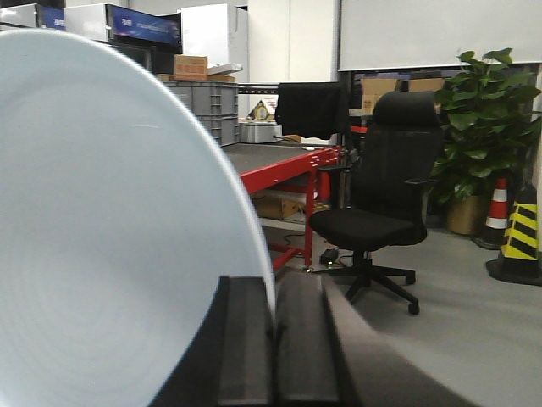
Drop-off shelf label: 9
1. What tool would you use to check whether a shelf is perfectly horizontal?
A spirit level
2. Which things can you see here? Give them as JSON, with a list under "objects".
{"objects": ["large pale rounded object", "office chair", "workbench with red frame", "leafy plant", "traffic cone", "yellow and black striped post", "cardboard boxes", "grey crates"]}
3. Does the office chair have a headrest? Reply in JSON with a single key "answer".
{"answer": "yes"}
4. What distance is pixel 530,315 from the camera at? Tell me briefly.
Roughly 2135 millimeters from the viewpoint.
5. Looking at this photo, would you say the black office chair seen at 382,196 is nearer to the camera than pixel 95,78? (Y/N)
N
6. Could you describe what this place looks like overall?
It looks like an indoor workshop or lab with a grey floor, a red-framed workbench and a black office chair. Boxes and crates are stacked at the back, and a leafy plant stands on the right near a traffic cone and a striped post. A big, pale, rounded object fills much of the left side up close.
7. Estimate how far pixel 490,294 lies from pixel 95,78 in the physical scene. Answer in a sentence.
I get 2662 millimeters.
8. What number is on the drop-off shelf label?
The drop-off shelf label is number 9.
